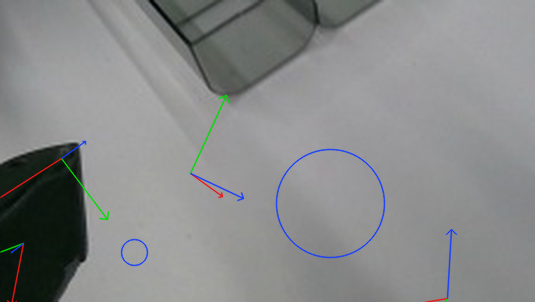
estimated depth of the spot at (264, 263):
196 millimetres
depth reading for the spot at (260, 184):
213 millimetres
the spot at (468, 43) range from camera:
227 millimetres
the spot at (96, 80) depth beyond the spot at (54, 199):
185 millimetres
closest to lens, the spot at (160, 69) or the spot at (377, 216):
the spot at (377, 216)
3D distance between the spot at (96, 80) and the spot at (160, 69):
34 millimetres
